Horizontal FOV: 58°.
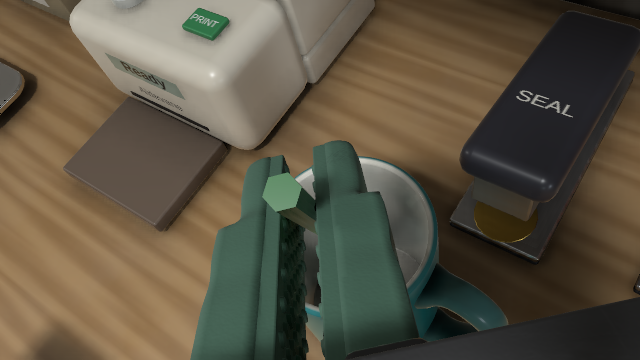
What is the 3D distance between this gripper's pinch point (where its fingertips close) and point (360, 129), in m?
0.253

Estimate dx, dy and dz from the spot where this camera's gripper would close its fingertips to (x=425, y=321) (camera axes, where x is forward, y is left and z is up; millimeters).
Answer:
(131, -55, -69)

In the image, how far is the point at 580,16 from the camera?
13.77 inches

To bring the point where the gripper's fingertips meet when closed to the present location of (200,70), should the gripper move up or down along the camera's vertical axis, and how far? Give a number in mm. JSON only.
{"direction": "up", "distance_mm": 65}

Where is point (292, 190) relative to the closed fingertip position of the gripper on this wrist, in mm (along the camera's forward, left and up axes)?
(-46, 2, -1)

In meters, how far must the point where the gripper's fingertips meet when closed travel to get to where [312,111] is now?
0.271

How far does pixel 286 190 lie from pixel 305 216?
0.052ft

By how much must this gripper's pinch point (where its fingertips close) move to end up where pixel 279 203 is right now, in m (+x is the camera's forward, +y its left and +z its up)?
(-0.046, 0.004, -0.004)

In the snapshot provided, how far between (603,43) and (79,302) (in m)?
0.360

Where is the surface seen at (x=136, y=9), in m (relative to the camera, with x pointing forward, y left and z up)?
(0.380, 0.121, 0.113)

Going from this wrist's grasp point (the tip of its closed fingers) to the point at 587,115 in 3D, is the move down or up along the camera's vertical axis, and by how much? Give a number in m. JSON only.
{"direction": "up", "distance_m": 0.034}

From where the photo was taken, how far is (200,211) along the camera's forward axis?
393mm

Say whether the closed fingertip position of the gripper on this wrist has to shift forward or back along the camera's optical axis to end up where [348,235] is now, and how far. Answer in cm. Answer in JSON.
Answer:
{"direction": "back", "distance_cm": 4.5}

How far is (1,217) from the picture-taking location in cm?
42.8

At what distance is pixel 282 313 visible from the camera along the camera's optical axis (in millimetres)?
100

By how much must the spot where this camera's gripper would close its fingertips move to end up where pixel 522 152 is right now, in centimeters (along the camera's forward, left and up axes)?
(12.8, -10.2, 1.4)

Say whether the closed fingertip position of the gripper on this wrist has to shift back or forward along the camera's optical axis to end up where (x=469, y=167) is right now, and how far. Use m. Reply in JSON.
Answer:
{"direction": "forward", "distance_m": 0.137}

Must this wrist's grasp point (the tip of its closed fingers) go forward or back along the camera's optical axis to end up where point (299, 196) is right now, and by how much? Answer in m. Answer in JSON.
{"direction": "back", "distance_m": 0.046}

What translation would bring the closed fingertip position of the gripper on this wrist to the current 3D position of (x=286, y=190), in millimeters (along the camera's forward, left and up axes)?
(-46, 3, -1)
